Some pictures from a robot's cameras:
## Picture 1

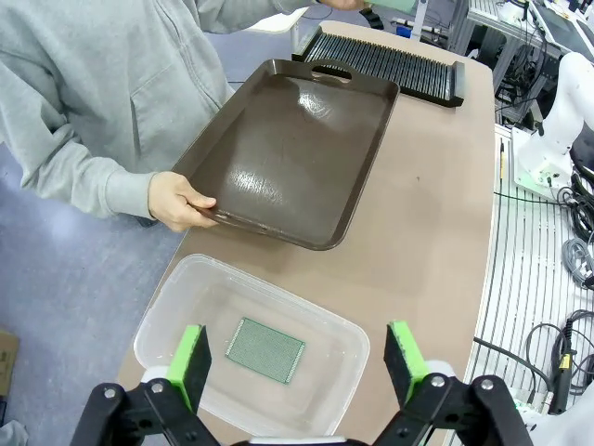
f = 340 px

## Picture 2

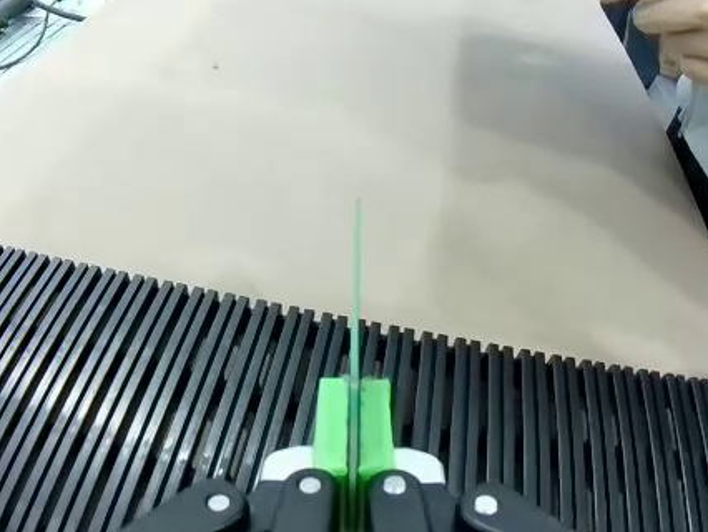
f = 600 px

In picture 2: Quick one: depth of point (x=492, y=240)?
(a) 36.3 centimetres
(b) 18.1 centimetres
(a)
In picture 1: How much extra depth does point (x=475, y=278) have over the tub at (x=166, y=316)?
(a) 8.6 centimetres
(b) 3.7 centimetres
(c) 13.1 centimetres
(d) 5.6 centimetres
(a)
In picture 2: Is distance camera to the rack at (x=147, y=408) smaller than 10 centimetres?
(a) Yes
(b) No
(b)
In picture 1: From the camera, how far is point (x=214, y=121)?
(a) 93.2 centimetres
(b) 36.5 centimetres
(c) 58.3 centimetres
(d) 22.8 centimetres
(c)
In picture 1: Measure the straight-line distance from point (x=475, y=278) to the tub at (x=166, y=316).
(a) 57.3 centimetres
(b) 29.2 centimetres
(a)
